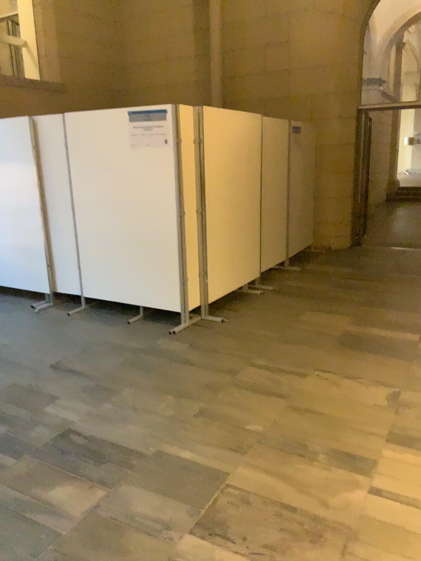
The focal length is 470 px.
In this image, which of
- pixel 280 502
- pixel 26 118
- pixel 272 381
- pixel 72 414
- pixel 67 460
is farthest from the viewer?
pixel 26 118

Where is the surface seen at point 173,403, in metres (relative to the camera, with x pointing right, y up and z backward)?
(-0.23, -0.81, -2.94)

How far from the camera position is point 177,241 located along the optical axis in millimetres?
4090

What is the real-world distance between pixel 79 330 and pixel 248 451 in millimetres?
2295

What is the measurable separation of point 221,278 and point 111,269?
1090 millimetres

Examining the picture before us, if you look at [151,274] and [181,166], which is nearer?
[181,166]

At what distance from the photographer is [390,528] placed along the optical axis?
1906 mm

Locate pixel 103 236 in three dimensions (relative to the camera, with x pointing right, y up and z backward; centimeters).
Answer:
(-103, 37, -452)

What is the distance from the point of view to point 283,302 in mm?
4812

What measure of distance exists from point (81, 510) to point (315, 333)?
2521 millimetres

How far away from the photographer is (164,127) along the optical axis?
391 cm

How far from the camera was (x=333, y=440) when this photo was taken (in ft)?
8.21

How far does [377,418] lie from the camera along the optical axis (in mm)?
2686

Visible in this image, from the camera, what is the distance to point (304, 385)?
3109 millimetres

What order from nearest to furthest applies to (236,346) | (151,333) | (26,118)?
(236,346) < (151,333) < (26,118)

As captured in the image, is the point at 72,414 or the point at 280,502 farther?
the point at 72,414

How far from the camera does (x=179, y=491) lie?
215 centimetres

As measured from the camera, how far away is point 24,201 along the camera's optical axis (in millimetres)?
4906

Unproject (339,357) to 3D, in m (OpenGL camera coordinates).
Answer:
(0.99, -0.63, -3.53)

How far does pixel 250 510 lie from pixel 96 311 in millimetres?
3038

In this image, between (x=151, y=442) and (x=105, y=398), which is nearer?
(x=151, y=442)

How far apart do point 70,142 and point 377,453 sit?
3715mm

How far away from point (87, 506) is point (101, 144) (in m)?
3.15
